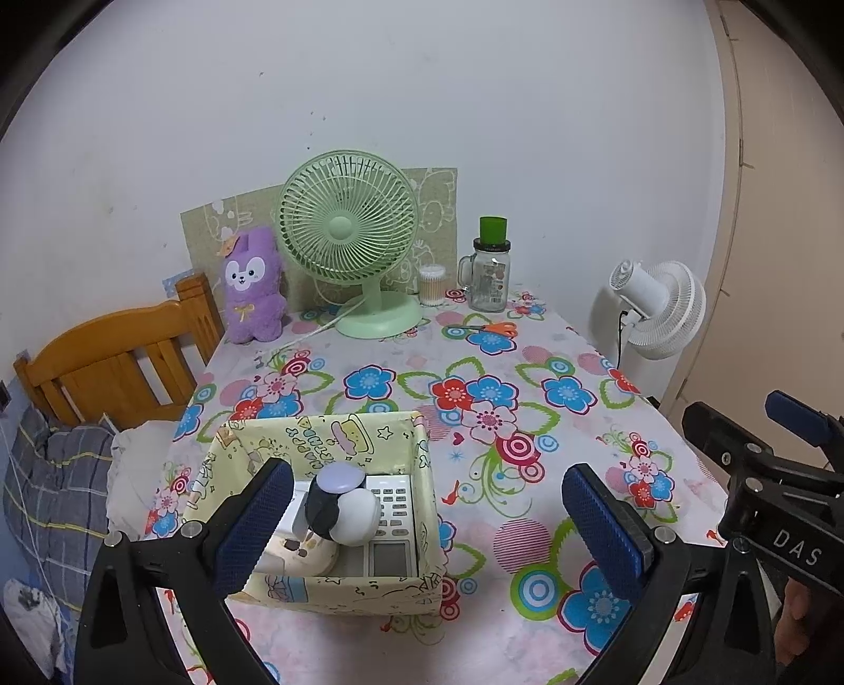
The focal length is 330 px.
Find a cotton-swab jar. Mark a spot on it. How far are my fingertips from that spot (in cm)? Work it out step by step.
Where the fingertips would meet: at (424, 452), depth ~ 13.1 cm
Cotton-swab jar: at (432, 285), depth ~ 64.7 cm
Ahead = object depth - fingertip depth = 64.7 - 13.1 = 51.6 cm
Right of the fingertips ~ 1.4 cm
Down from the fingertips ~ -20.4 cm
Total distance = sqrt(ahead**2 + right**2 + down**2) = sqrt(51.6**2 + 1.4**2 + (-20.4)**2) = 55.5 cm
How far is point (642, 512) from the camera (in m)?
0.269
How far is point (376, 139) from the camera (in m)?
0.517
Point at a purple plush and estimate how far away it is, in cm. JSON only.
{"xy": [253, 286], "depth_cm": 53.2}
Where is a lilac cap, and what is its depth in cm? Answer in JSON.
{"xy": [340, 478], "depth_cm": 27.7}
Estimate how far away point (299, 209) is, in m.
0.398
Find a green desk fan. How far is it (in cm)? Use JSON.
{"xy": [351, 237], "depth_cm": 42.3}
